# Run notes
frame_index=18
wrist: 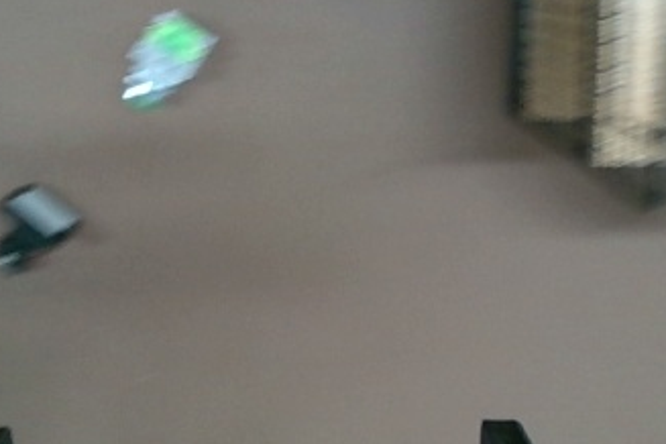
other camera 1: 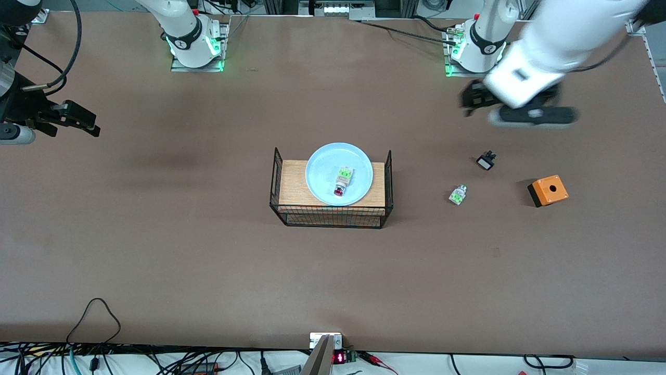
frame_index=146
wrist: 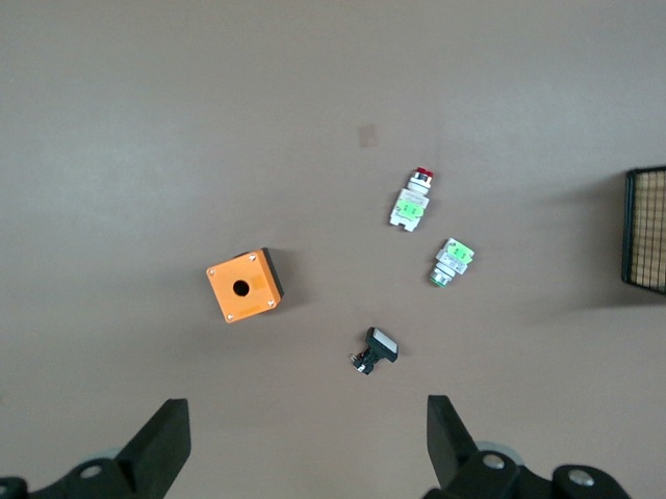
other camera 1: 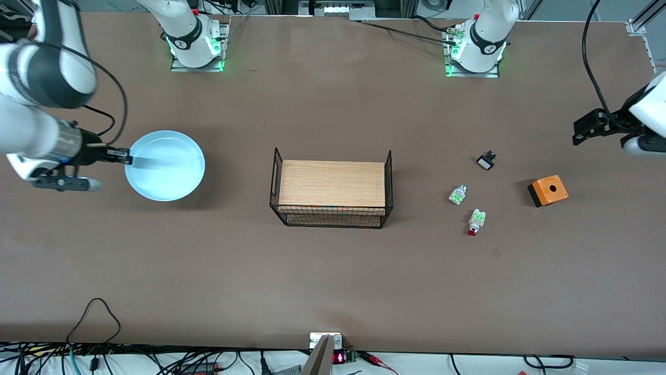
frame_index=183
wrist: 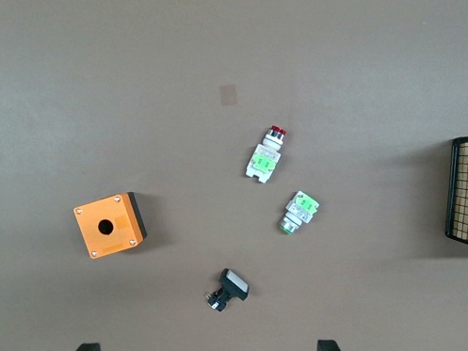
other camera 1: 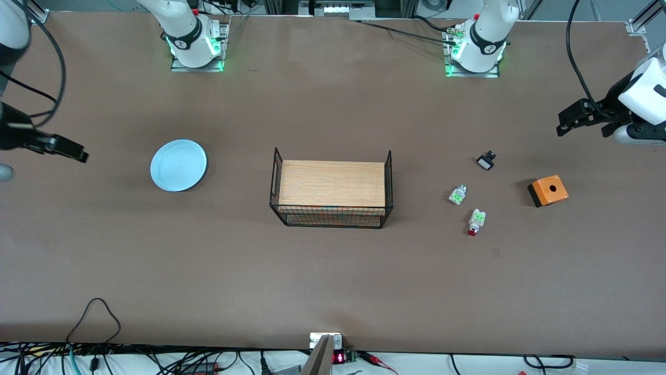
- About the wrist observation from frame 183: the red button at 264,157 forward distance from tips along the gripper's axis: 38.5 centimeters
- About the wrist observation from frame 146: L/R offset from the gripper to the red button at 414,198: 11.3 centimeters right
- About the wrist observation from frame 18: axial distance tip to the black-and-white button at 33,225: 39.6 centimeters
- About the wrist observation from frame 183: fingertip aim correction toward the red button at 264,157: 5.3 centimeters right, 10.9 centimeters up
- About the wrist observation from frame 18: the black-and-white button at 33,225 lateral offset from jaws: 18.1 centimeters left
